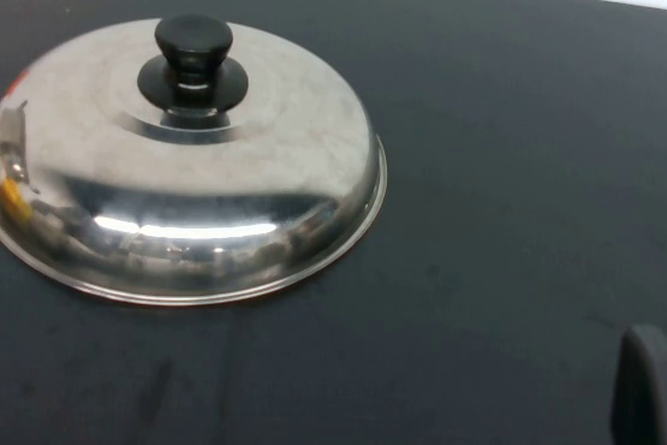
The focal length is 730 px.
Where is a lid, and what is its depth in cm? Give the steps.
Location: (186, 161)
Edge pixels: (193, 16), (193, 304)
Span in pixels = 304 - 16 = 288 px
Physical span ~ 14.9 cm
Depth = focal length * physical span / span in pixels = 730 * 14.9 / 288 = 37.8 cm
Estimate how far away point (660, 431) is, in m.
0.087
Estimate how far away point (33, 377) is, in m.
0.294
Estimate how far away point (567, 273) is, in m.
0.399
